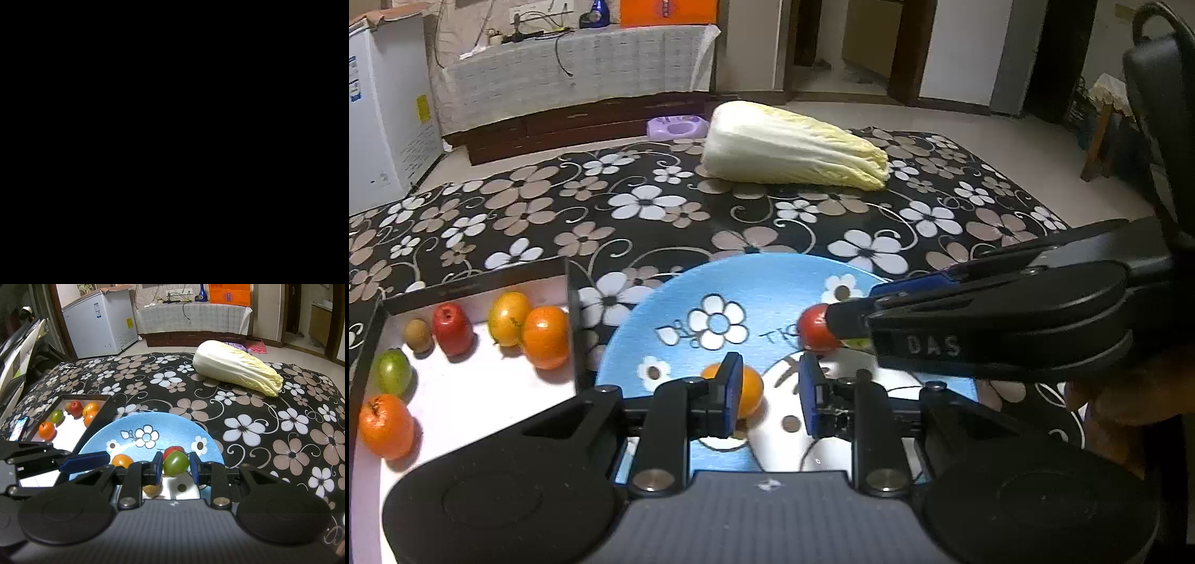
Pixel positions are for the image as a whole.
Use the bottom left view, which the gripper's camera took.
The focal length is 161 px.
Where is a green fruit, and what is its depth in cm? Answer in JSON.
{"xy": [175, 463], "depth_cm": 13.2}
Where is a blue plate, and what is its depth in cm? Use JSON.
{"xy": [172, 421], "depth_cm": 23.9}
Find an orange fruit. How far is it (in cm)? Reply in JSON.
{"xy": [122, 460], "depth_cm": 19.4}
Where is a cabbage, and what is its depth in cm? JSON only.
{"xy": [237, 368], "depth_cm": 29.4}
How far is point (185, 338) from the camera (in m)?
1.62
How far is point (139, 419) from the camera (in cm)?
25.1
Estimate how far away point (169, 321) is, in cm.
151.7
